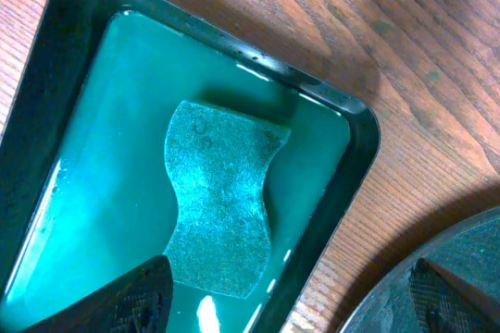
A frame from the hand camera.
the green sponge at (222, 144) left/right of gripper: left
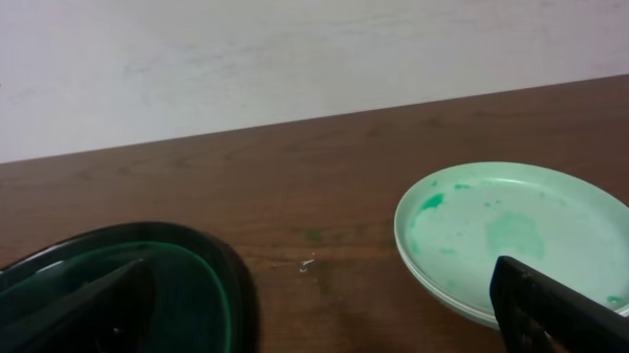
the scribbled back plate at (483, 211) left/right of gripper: right
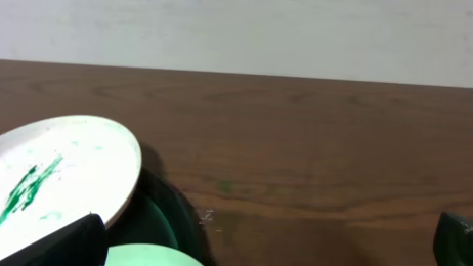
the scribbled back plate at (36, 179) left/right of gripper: left
